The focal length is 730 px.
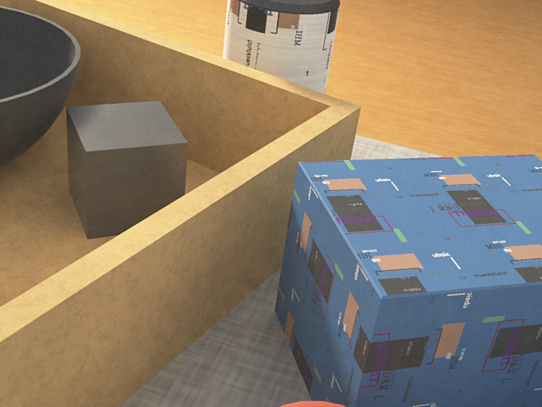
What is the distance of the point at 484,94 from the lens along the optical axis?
2.665m

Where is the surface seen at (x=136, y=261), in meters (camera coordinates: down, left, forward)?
(0.022, 0.051, 0.276)

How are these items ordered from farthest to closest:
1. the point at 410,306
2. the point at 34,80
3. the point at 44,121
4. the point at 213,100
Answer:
the point at 34,80, the point at 213,100, the point at 44,121, the point at 410,306

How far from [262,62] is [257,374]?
0.216 meters

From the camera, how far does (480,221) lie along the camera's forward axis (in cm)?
29.8

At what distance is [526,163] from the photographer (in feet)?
1.146

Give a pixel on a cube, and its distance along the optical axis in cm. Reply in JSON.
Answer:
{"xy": [123, 164], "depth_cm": 38.4}

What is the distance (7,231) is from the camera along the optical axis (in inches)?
15.64

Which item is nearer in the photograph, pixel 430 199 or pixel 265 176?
pixel 430 199

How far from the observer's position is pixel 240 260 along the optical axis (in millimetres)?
356

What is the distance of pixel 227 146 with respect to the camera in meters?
0.466

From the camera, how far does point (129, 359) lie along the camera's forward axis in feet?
0.983

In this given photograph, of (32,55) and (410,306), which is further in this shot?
(32,55)

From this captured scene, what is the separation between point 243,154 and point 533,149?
2036 mm

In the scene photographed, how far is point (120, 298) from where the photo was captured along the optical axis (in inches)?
10.90

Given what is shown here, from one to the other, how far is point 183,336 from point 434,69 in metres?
2.650

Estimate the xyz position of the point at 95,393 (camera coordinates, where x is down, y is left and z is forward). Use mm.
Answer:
(74, 69, 287)

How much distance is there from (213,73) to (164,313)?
7.41 inches
